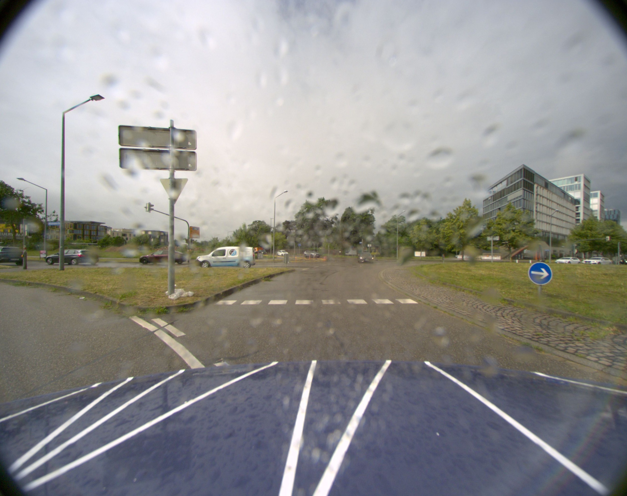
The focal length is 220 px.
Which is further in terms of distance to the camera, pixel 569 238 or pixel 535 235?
pixel 569 238

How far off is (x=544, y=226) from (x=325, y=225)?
78055 millimetres

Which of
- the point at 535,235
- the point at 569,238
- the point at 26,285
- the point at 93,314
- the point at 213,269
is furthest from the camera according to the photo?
the point at 569,238

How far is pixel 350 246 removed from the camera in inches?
2375

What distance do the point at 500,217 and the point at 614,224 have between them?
39410 mm

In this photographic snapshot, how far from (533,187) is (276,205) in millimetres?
88925

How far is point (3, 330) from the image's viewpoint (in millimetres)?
4633

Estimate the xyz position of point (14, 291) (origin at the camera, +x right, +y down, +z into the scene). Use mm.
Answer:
(-11734, 1583, 8599)

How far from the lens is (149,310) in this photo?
17.7 feet

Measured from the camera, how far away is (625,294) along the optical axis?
6747 mm

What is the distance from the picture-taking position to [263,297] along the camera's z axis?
7683 millimetres

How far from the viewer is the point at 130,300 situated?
6.23 m

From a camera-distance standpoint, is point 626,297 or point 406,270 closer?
point 626,297

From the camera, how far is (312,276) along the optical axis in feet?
45.0

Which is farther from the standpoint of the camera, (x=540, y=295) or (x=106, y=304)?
(x=540, y=295)

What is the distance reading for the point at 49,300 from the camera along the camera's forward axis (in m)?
7.03

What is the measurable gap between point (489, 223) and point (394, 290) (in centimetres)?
5273

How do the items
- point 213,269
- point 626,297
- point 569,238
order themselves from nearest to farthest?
point 626,297 < point 213,269 < point 569,238

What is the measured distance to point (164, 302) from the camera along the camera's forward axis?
238 inches

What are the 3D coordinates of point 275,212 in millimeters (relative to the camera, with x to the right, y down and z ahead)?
(-5934, -5844, 33652)

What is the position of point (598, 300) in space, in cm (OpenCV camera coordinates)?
(805, 140, 624)

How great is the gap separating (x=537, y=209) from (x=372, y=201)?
59.7 meters

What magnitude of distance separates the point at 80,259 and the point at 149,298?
2299 centimetres
